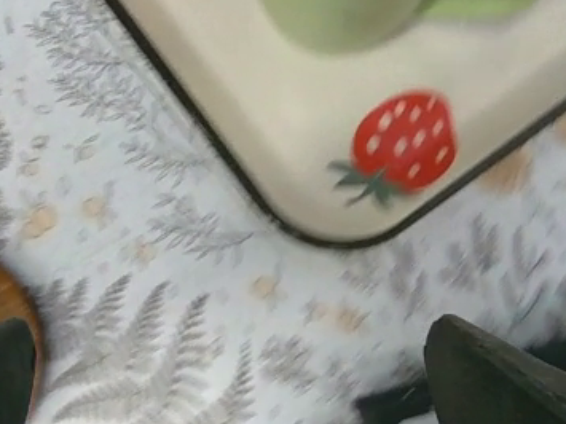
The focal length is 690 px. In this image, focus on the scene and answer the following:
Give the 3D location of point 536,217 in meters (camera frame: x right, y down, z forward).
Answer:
(0.116, 0.003, 0.326)

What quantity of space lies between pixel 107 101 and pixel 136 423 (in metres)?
0.152

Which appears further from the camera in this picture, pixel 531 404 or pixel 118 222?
pixel 118 222

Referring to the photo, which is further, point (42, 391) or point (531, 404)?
point (42, 391)

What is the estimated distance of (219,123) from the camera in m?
0.325

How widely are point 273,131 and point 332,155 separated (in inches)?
1.17

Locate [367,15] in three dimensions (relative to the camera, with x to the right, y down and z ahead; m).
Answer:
(0.032, -0.076, 0.274)

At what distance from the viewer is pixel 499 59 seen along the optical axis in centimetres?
33.2

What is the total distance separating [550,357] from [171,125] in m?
0.198

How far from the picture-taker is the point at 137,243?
0.320m

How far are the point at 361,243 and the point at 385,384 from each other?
6.6 centimetres

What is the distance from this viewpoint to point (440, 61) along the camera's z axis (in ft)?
1.088

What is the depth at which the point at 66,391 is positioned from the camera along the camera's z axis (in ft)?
1.018

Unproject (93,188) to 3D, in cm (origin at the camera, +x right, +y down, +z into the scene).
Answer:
(-9.0, -1.1, 32.2)

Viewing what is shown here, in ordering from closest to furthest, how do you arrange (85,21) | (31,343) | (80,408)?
(31,343), (80,408), (85,21)

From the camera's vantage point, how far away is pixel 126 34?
0.332 meters

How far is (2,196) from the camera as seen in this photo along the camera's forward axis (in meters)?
0.321

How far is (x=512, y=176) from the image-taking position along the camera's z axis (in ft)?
1.078

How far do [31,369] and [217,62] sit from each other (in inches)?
8.44

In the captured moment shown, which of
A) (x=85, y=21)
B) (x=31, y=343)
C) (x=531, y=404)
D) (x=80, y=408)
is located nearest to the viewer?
(x=531, y=404)

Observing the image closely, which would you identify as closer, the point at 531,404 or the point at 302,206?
the point at 531,404

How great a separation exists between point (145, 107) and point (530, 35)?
0.601 feet

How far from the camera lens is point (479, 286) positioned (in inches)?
12.66
